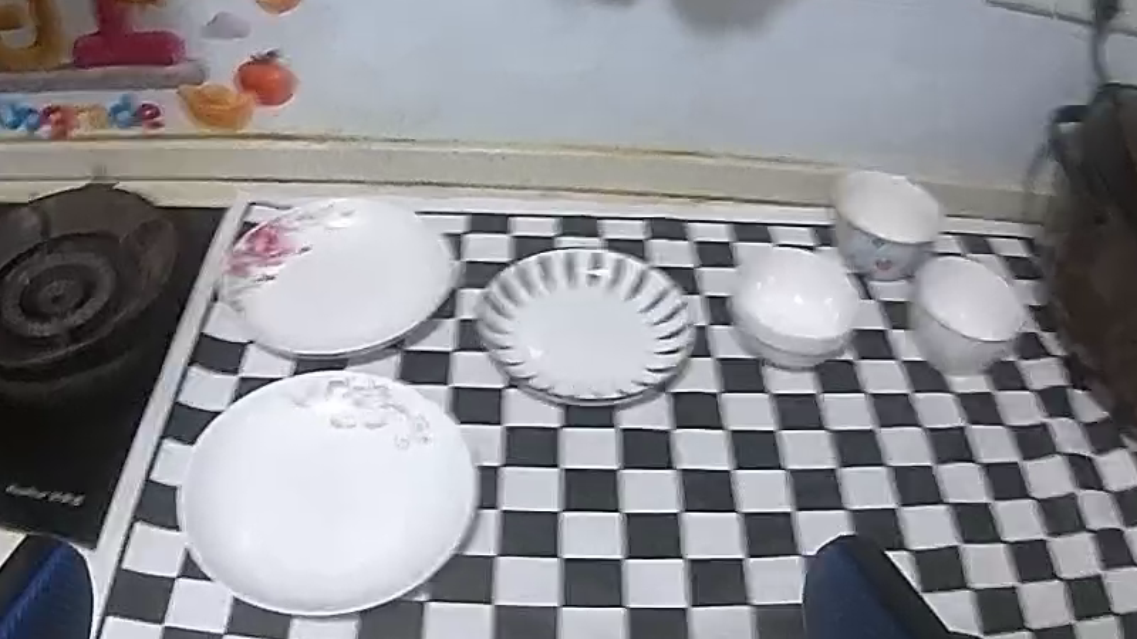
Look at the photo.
To photograph it on a seamless paper sweep, which of the plain white bowl seen at [971, 311] or the white floral plate seen at [331, 490] would need the shorter sheet?
the plain white bowl
Would a gripper nudging the white floral plate seen at [331, 490] straight to the image's closest side edge push it right or left?
left
If this photo were cropped to just its right half, would most of the plain white bowl seen at [971, 311] survive the crop?
yes
Between saying the plain white bowl seen at [971, 311] is on the photo's right and saying it is on the photo's left, which is accurate, the second or the first?
the first
